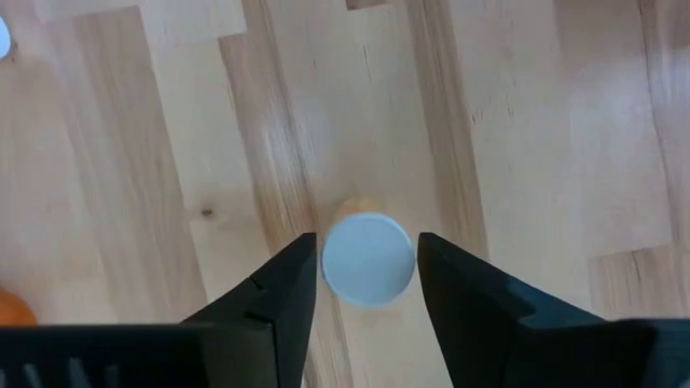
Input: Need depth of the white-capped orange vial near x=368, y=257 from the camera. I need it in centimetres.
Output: It's about 9.5 cm away.
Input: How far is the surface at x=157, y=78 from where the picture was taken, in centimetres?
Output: Maybe 15.2 cm.
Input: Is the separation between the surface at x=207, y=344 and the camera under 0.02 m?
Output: Nope
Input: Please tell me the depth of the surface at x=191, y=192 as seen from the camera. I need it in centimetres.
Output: Close to 15.6 cm.
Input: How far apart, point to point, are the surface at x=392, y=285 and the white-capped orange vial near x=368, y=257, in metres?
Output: I'd say 0.011 m.
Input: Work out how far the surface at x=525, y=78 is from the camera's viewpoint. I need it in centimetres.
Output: Roughly 15.2 cm.
